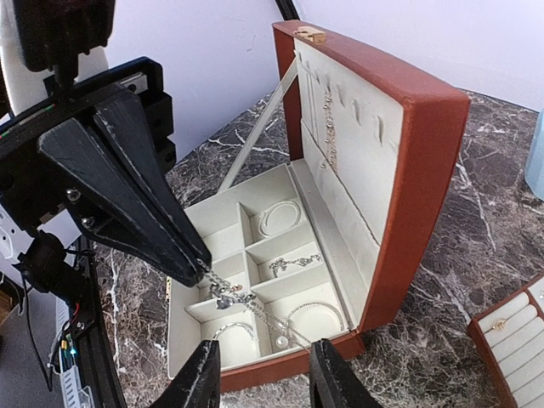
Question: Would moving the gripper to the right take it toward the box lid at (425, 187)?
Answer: Yes

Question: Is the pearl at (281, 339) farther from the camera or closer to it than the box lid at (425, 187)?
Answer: farther

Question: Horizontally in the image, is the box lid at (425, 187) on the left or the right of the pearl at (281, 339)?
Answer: right

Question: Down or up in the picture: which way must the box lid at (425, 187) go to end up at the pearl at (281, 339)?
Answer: down

